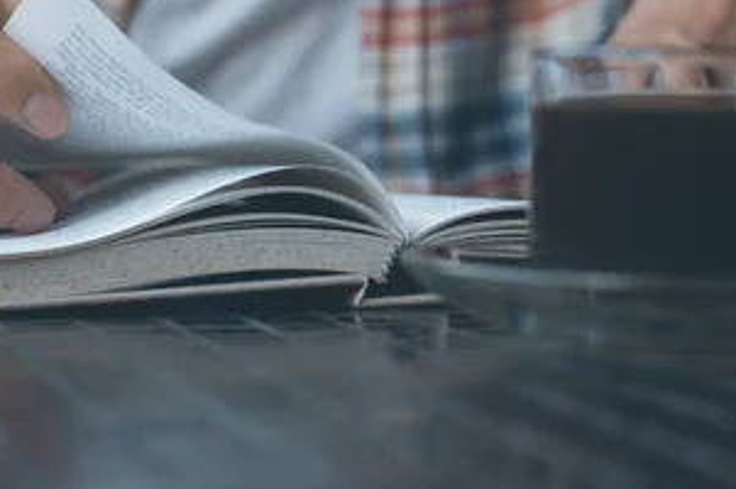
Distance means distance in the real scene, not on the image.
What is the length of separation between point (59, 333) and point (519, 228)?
0.21m

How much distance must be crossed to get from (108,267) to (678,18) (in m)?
0.54

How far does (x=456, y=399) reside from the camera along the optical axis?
1.47 feet

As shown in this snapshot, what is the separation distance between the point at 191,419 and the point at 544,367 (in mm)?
127

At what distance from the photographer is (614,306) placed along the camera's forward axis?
1.55 ft

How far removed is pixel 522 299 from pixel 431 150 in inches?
27.6

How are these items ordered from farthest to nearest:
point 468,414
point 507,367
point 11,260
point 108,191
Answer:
1. point 108,191
2. point 11,260
3. point 507,367
4. point 468,414

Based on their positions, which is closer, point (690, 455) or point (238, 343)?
point (690, 455)

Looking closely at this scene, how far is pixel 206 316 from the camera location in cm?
63

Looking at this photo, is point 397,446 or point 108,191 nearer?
point 397,446

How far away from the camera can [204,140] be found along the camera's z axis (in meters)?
0.69

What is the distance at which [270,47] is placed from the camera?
3.73ft

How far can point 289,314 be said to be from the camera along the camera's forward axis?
2.08 feet

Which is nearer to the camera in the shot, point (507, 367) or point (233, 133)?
point (507, 367)

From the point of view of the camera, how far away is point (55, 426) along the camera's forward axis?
0.41 m

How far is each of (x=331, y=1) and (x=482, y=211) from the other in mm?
518

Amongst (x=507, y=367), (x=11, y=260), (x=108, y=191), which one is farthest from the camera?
(x=108, y=191)

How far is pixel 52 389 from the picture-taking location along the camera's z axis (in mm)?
458

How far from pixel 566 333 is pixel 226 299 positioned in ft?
0.65

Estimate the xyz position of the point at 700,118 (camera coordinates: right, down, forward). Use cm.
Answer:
(11, -4, 53)

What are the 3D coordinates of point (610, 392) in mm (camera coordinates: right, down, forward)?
(66, 41, 458)

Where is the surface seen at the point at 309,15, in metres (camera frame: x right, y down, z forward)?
(-0.04, -0.16, 1.16)

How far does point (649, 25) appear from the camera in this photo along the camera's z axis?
3.48 feet
